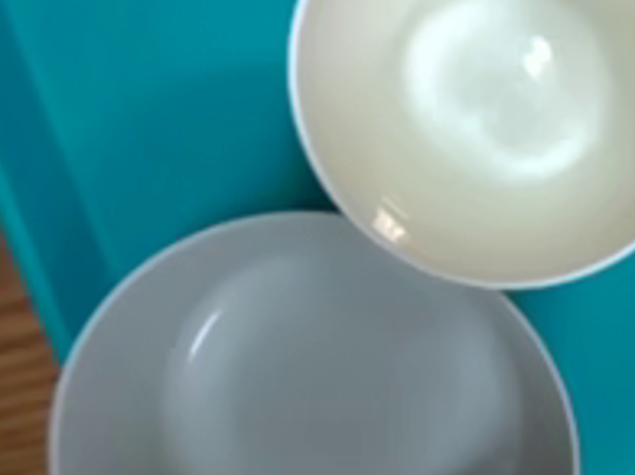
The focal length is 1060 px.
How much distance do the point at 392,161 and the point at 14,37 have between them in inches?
4.83

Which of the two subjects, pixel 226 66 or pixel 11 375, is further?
pixel 11 375

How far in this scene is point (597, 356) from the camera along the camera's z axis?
0.277m

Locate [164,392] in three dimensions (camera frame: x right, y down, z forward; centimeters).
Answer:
(-3.7, 4.0, 28.6)

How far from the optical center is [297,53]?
0.195m

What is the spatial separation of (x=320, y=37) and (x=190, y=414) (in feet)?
0.419

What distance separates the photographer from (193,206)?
29.1 centimetres

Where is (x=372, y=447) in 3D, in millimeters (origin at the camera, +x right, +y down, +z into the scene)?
(15, 57, 289)

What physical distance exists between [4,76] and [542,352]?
14.9 cm

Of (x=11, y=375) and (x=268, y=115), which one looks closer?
(x=268, y=115)

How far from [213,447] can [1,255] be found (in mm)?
74

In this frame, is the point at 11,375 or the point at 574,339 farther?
the point at 11,375

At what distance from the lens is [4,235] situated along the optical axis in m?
0.288

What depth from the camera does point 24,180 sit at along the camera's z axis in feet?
0.947

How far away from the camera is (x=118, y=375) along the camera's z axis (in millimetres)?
268

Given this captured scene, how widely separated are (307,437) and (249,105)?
88mm

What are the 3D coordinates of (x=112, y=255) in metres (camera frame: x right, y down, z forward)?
(-0.050, 0.006, 0.296)

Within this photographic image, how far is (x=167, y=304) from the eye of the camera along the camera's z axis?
0.267 meters

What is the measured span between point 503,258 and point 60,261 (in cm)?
13.1

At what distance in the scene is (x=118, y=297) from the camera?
250 millimetres

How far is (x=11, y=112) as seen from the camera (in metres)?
0.290
